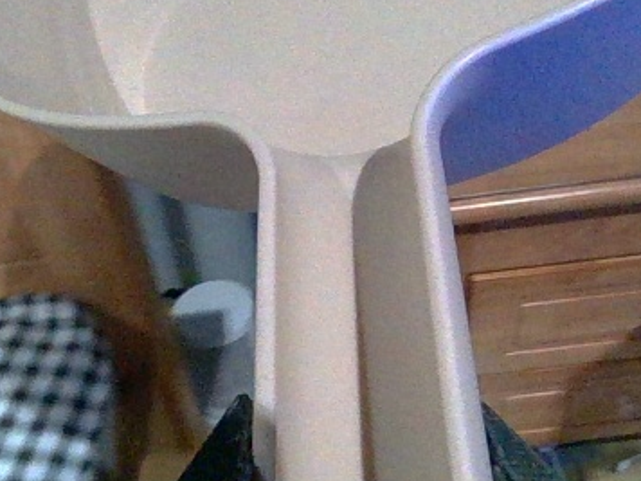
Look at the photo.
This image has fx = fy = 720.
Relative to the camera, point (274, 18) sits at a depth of 0.226 metres.
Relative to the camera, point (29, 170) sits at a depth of 0.462 metres.
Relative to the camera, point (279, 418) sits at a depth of 0.088 metres.
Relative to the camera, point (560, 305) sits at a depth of 0.666 metres.
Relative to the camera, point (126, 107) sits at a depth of 0.229 metres.
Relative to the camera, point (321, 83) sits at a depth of 0.207 metres.
